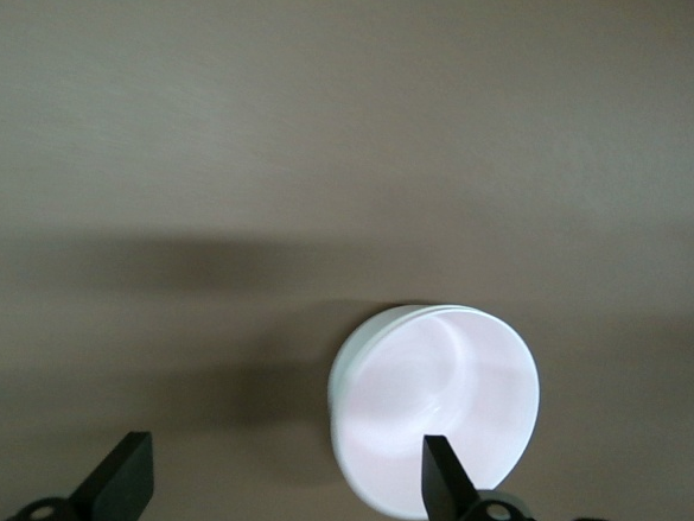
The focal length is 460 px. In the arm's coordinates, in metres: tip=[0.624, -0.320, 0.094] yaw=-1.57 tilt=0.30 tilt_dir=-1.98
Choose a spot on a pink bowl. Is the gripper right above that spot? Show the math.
Pink bowl: at (433, 407)
Where the gripper would land: (250, 345)
Error right in the image: about 0.116 m
Error up in the image: about -0.056 m
Image right, in the arm's axes = (cos(yaw), sin(yaw)) = (cos(-1.57), sin(-1.57)) = (0.001, -1.000)
Image up, in the arm's axes = (-sin(yaw), cos(yaw)) = (1.000, 0.001)
Move = error right * image right + error up * image up = 0.116 * (0.001, -1.000) + (-0.056) * (1.000, 0.001) = (-0.056, -0.116) m
New position = tip + move = (0.624, -0.320) + (-0.056, -0.116) = (0.568, -0.436) m
Length of the move = sqrt((-0.056)^2 + (-0.116)^2) = 0.129 m
Lined up (within 0.02 m)? 0.129 >= 0.02, so no
